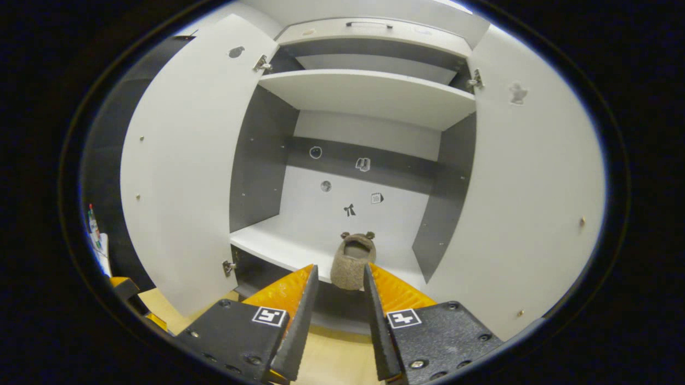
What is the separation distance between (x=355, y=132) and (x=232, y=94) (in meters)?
0.393

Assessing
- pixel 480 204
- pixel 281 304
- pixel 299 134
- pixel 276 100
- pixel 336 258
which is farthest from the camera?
pixel 299 134

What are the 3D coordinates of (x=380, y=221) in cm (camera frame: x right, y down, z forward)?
(12.2, 10.7, 55.0)

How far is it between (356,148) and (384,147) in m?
0.089

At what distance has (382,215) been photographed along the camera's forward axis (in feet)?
1.794

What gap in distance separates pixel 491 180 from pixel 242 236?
1.733ft

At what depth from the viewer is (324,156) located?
57.2cm

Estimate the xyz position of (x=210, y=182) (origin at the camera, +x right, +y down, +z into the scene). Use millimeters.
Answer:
(-272, -26, 287)

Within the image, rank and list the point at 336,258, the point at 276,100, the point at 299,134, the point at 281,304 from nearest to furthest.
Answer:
the point at 281,304 < the point at 336,258 < the point at 276,100 < the point at 299,134

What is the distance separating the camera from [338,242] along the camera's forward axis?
0.496 meters

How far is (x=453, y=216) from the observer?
0.293 m

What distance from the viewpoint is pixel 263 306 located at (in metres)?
0.073

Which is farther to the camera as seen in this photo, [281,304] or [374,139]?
[374,139]

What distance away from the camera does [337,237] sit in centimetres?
53.6

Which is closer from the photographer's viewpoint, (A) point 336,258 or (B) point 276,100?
(A) point 336,258

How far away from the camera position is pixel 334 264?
0.271m

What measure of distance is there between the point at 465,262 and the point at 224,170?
1.571 feet

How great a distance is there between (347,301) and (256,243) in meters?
0.328

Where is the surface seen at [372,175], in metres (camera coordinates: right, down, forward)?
(0.094, -0.061, 0.542)

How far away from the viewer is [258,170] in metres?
0.449

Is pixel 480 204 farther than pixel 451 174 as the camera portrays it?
No

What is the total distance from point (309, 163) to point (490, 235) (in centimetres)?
55.1

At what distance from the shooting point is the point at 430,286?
245 millimetres
